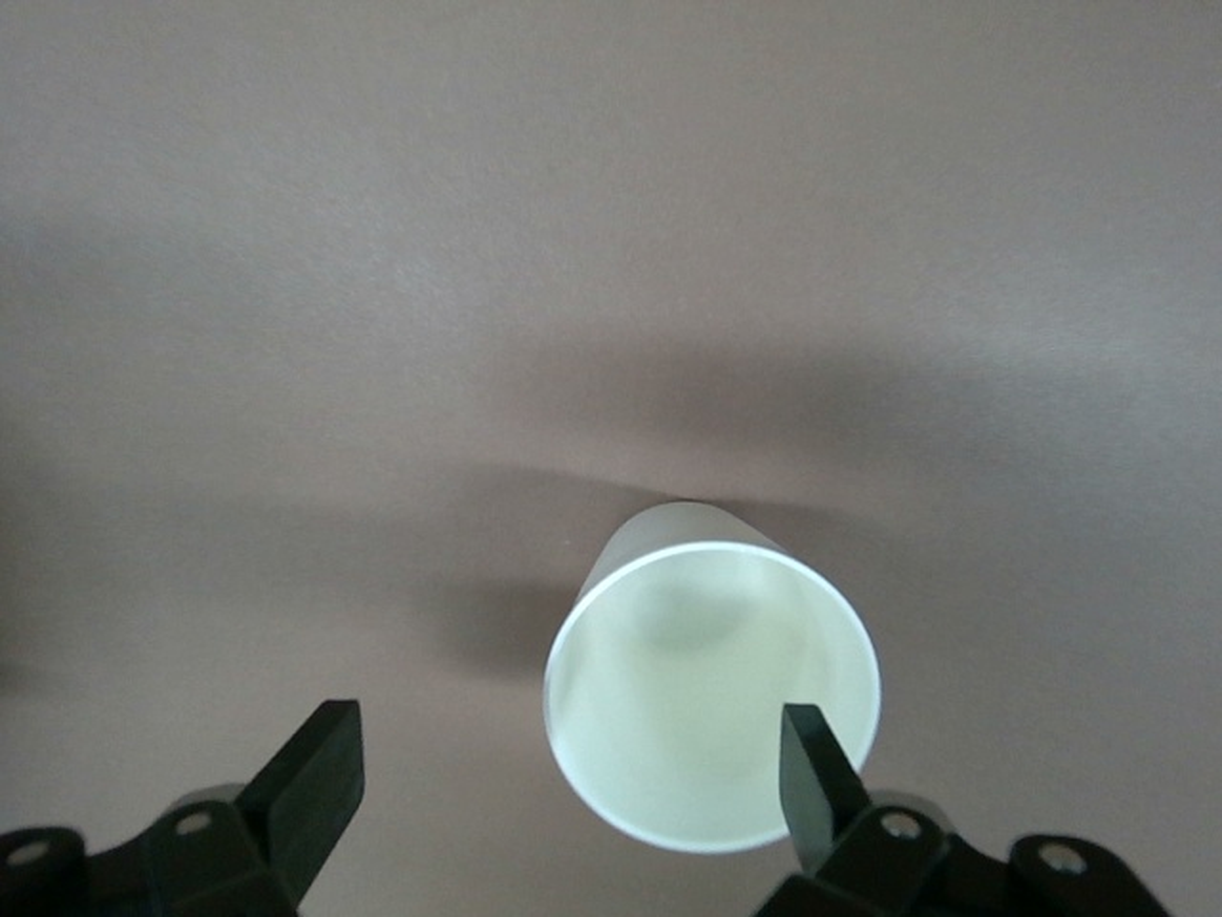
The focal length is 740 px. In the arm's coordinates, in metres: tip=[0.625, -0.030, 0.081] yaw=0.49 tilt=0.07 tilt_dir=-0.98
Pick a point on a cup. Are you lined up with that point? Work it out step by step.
Cup: pixel (697, 629)
Spot straight below the gripper: (574, 714)
Error right in the image: about 0.038 m
Error up in the image: about -0.007 m, ignoring height (the point only appears above the landing spot because of the viewpoint)
Image right, in the arm's axes = (cos(yaw), sin(yaw)) = (cos(0.49), sin(0.49)) = (0.882, 0.471)
Image up, in the arm's axes = (-sin(yaw), cos(yaw)) = (-0.471, 0.882)
Move = error right * image right + error up * image up = 0.038 * (0.882, 0.471) + (-0.007) * (-0.471, 0.882) = (0.037, 0.012) m
New position = tip + move = (0.625, -0.030) + (0.037, 0.012) = (0.662, -0.018) m
Length of the move = sqrt(0.037^2 + 0.012^2) = 0.039 m
Lined up (within 0.02 m)? 0.039 >= 0.02, so no
